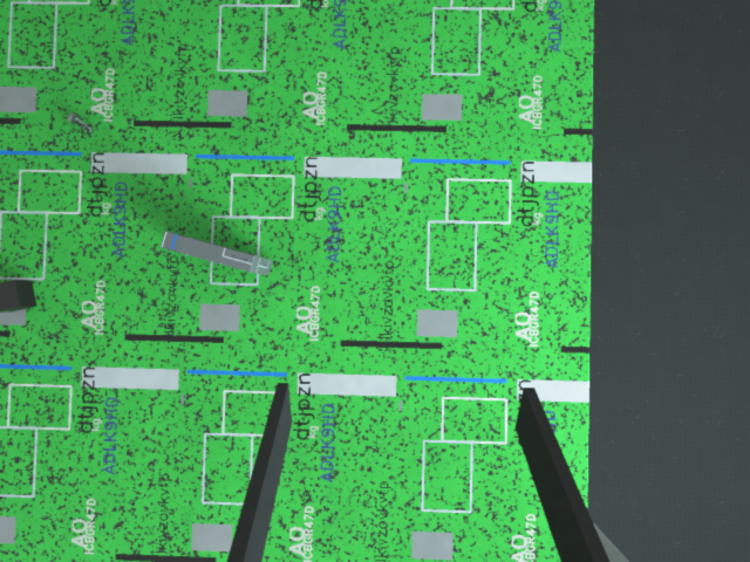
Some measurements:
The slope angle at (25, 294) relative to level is 90 degrees.
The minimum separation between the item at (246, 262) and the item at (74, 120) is 15 centimeters.
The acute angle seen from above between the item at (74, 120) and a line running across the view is 37 degrees.
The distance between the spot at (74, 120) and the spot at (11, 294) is 18 centimeters.
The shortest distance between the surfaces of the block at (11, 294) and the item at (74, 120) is 16 centimeters.
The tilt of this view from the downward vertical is 2 degrees.
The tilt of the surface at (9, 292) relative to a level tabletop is 0 degrees.
